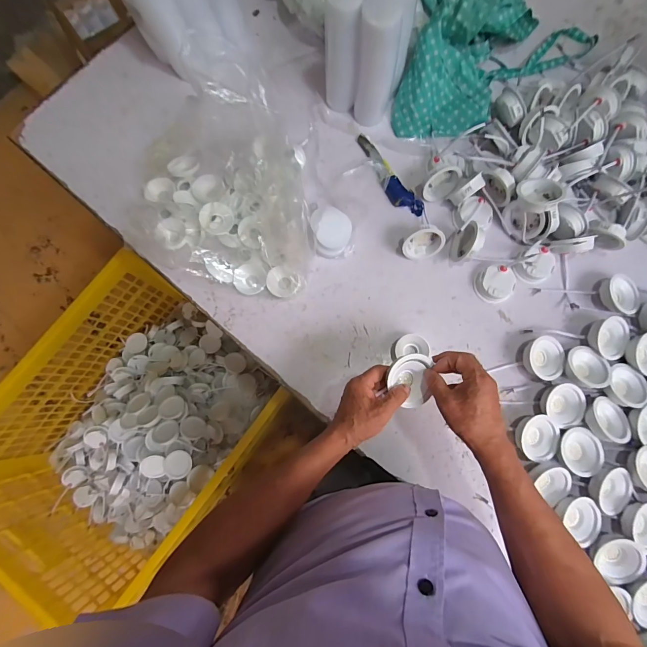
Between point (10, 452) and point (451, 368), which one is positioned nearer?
point (451, 368)

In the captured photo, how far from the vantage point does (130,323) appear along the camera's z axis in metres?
1.31

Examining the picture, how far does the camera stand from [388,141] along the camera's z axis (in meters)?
0.69

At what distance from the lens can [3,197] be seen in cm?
166.6

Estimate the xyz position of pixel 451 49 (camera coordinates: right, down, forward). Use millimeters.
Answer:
(238, -507, 645)

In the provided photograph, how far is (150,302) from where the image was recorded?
1325mm

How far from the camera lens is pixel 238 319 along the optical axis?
63.2 centimetres

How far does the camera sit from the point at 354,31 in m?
0.55

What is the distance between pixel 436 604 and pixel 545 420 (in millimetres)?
404

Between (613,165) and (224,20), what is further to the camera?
(224,20)

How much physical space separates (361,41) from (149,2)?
1.167 ft

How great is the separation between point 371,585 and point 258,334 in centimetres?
43.2

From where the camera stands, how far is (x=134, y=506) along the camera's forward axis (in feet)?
3.81

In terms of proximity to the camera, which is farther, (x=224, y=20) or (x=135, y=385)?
(x=135, y=385)

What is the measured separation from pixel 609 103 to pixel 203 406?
4.157 feet

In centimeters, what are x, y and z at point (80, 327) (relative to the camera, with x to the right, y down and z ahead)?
(-73.6, 1.2, 109.9)

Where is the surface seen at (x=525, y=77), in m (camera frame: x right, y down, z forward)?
(0.409, -0.496, 0.695)

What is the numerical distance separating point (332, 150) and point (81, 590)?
1338 mm

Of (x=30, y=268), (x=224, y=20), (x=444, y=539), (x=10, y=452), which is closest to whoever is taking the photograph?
(x=444, y=539)

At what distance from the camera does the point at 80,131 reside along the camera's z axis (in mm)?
732

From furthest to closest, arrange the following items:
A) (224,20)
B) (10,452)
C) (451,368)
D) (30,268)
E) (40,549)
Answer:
1. (30,268)
2. (10,452)
3. (40,549)
4. (224,20)
5. (451,368)

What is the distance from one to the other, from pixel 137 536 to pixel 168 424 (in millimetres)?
511

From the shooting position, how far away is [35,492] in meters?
1.23
